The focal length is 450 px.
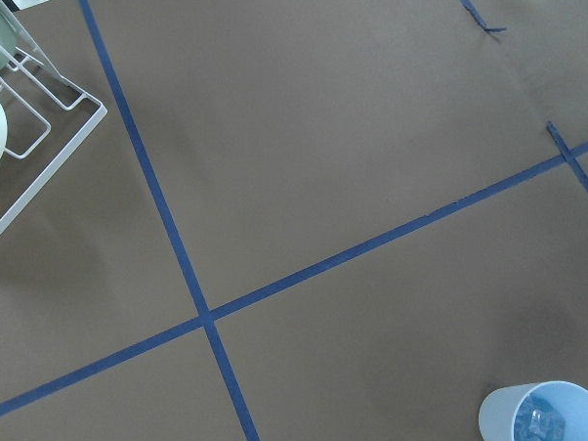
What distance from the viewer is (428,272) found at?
431 mm

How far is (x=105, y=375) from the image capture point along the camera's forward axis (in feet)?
1.309

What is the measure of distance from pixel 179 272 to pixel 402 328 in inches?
8.39

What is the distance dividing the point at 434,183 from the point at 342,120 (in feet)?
0.372

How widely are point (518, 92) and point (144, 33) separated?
411 millimetres

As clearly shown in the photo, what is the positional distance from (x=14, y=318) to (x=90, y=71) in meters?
0.259

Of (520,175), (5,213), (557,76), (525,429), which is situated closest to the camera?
(525,429)

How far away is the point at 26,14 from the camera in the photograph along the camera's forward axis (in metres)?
0.499

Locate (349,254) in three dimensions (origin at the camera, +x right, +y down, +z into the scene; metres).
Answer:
(0.053, 0.033, 0.434)

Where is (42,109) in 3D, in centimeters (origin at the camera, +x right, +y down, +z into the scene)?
(-25.7, -11.4, 46.4)

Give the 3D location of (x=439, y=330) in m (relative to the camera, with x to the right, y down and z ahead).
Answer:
(0.133, 0.101, 0.416)

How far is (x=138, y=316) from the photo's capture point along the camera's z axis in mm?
413

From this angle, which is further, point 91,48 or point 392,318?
point 91,48

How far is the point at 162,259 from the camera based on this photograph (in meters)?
0.428

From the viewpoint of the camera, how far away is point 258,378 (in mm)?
402

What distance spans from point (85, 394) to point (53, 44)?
1.190 feet

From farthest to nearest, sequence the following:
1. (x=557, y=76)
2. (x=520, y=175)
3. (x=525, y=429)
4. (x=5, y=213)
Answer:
(x=557, y=76), (x=520, y=175), (x=5, y=213), (x=525, y=429)

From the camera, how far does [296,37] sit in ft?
1.638

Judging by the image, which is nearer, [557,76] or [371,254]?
[371,254]

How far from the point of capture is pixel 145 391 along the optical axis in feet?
1.300

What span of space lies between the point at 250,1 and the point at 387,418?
1.486 feet

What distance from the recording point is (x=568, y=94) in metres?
0.489
